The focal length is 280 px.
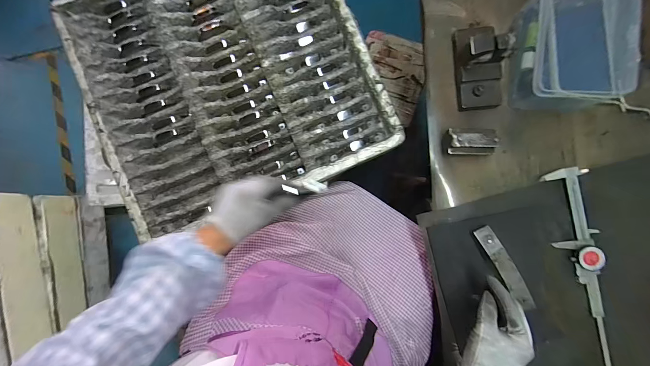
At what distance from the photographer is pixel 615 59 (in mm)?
395

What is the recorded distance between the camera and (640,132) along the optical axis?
1.511ft

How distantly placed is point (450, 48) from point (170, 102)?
558 mm

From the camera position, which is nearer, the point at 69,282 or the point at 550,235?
the point at 550,235

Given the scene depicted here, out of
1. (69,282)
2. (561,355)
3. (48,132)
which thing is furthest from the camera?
(48,132)

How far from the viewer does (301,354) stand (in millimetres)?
277

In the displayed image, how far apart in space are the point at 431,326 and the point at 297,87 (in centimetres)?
51.4

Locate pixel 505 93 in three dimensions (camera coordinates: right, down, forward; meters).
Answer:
(0.300, -0.149, 0.470)

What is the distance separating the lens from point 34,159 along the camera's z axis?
1.69 metres

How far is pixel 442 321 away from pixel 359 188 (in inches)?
11.50

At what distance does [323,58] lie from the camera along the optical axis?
585 mm

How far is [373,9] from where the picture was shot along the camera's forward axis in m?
1.27

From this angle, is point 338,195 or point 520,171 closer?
point 520,171

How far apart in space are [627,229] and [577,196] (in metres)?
0.17

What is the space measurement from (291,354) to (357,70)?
52.0cm

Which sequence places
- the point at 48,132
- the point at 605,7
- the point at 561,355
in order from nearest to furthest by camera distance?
the point at 605,7, the point at 561,355, the point at 48,132

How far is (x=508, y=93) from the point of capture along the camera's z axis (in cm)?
46.6

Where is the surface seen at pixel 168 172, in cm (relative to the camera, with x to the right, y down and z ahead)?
(-34.0, -2.3, 61.3)

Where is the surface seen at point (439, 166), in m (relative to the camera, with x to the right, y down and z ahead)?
(0.195, -0.028, 0.479)

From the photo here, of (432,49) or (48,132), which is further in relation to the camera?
(48,132)

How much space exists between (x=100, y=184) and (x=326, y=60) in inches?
23.13

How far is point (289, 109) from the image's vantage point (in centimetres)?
55.4

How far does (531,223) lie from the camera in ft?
1.51
